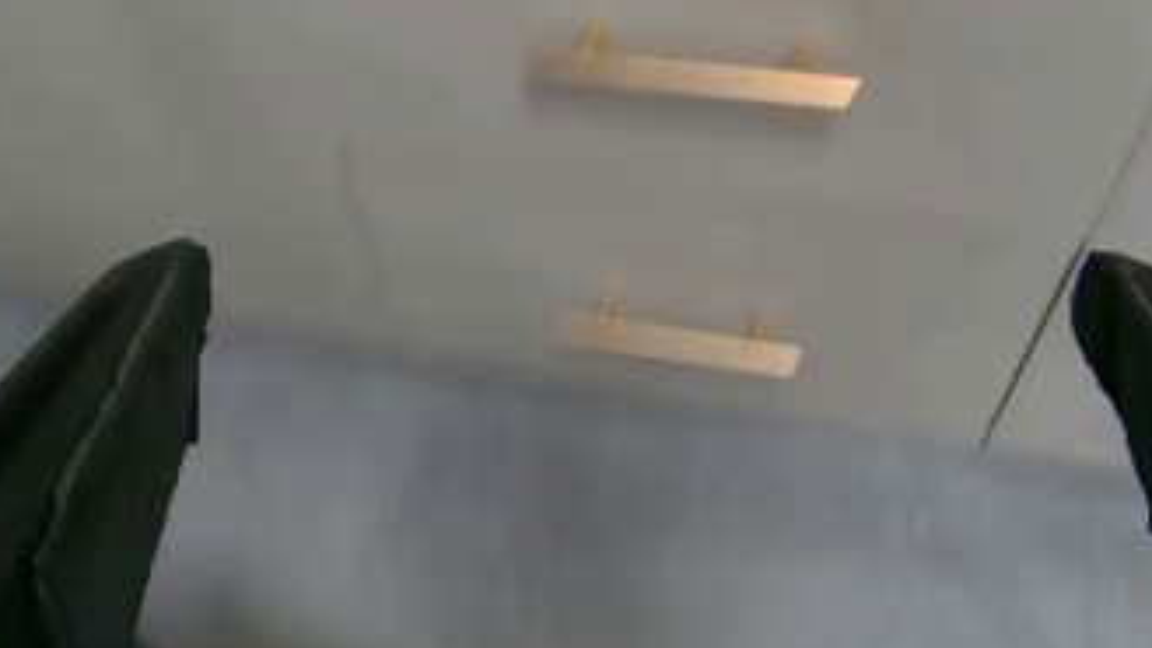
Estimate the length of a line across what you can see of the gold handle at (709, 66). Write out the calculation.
Physical size ≈ 15.4 cm
Opposite edges: (534, 51), (858, 80)
Size in pixels = √((858 - 534)² + (80 - 51)²) = 325 px
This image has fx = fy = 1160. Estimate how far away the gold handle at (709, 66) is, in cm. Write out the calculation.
Depth = focal length × physical size / size in pixels = 1160 × 15.4 / 325 = 55.0 cm
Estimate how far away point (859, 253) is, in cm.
65.2
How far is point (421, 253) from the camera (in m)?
0.74
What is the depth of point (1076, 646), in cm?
78.6
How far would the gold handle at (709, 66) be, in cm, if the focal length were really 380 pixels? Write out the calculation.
Depth = focal length × physical size / size in pixels = 380 × 15.4 / 325 = 18.0 cm
